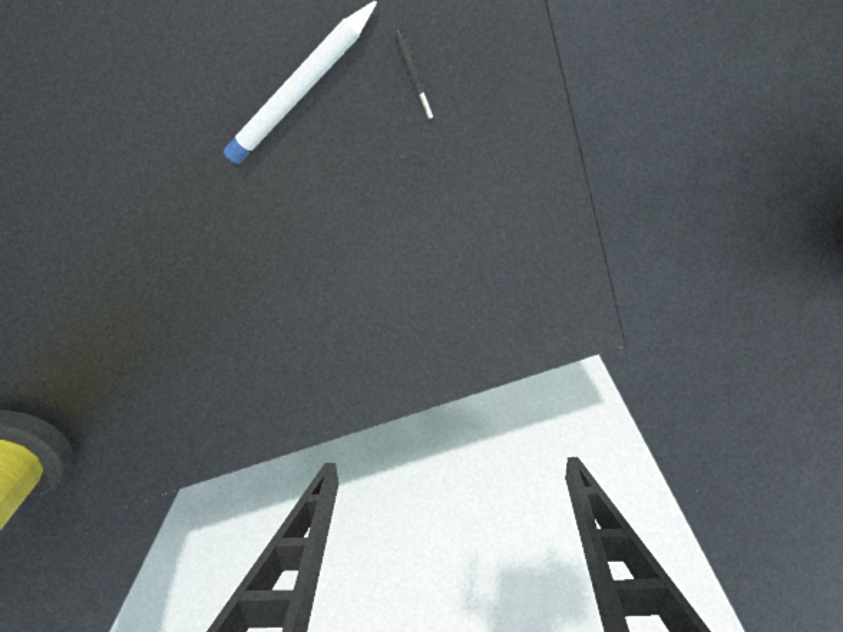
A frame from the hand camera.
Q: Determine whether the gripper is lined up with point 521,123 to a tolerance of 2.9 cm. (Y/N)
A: N
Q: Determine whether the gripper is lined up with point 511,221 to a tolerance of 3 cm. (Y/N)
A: N
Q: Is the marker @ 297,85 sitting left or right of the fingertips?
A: Left
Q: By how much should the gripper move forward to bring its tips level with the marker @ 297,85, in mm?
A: 257 mm
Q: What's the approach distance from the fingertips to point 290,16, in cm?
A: 27.0 cm
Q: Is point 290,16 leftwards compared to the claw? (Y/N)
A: Y
